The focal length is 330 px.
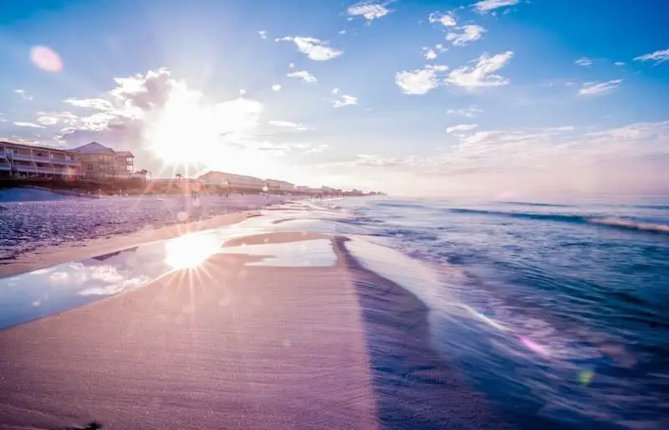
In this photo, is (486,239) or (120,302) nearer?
(120,302)

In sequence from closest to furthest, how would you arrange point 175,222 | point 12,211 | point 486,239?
point 486,239, point 175,222, point 12,211

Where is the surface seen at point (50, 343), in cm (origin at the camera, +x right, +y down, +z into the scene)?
(-360, 163, 412)

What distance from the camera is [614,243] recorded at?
17609 mm

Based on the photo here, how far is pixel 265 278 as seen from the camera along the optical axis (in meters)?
8.12

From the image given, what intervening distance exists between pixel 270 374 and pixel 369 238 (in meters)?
15.5

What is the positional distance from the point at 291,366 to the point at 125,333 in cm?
252

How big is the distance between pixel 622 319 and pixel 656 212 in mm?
41202

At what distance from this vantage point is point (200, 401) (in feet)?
9.86

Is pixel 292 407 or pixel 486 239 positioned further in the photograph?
pixel 486 239

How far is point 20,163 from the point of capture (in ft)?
220

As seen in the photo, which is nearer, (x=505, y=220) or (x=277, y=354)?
(x=277, y=354)

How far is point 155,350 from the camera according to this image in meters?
4.01

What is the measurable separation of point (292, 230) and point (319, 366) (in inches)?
629

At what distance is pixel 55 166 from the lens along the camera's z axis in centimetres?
7531

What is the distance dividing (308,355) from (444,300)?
14.4 feet

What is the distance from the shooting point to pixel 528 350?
5.14m

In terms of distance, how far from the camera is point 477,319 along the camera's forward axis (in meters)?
6.38

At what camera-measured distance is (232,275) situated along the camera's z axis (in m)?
8.30

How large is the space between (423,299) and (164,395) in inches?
217

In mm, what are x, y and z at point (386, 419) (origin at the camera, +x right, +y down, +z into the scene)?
(462, 1808, 2879)

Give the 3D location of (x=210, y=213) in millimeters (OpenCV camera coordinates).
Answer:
(-12865, -130, 33719)

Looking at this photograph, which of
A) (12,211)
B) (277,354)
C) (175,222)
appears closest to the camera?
(277,354)
